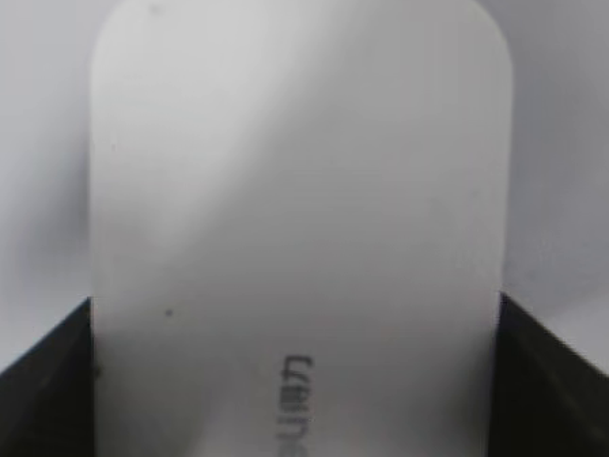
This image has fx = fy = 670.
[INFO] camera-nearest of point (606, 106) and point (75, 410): point (75, 410)
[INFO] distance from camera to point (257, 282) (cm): 10
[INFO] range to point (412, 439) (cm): 10
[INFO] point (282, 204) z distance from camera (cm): 10
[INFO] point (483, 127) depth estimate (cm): 10
